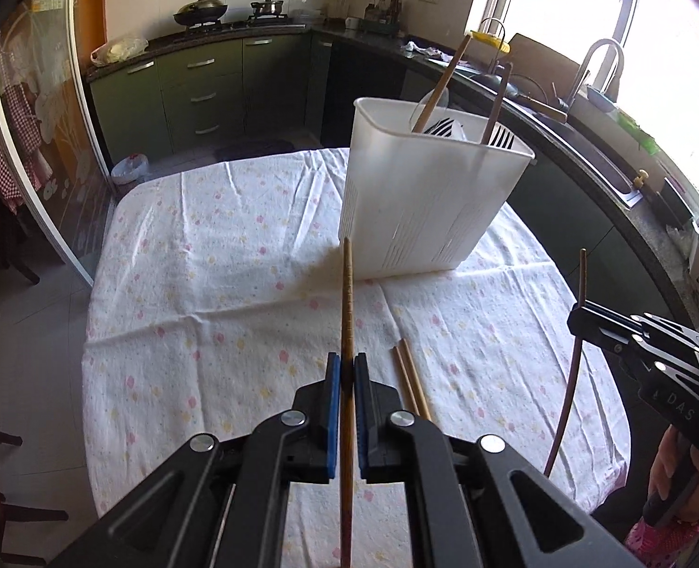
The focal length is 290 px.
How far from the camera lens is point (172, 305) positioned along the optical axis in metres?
0.24

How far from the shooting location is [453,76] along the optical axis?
2.171 ft

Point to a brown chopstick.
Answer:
(347, 289)

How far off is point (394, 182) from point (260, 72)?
5.490 feet

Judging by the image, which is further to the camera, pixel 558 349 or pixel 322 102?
pixel 322 102

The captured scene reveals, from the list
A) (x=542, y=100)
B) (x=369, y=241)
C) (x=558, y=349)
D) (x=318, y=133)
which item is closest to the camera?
(x=369, y=241)

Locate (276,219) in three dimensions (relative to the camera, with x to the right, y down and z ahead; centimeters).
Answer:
(-8.3, -7.3, 31.7)

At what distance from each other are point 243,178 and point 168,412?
298mm

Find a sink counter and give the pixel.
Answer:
[597,138]

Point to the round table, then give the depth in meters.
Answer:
(207, 246), 0.282 meters

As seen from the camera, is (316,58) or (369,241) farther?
(316,58)

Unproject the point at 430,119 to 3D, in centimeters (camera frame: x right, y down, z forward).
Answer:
(6.7, -13.7, 20.6)

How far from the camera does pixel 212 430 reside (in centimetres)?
18.4

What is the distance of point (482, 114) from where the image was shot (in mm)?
628

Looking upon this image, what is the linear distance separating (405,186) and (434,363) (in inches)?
5.98

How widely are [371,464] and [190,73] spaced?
176.3 cm

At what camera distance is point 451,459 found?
0.202ft

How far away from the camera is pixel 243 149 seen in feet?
5.30

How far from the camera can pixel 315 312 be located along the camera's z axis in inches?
10.04

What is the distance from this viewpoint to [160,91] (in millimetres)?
1051

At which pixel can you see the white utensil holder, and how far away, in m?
(423,209), 0.215 m
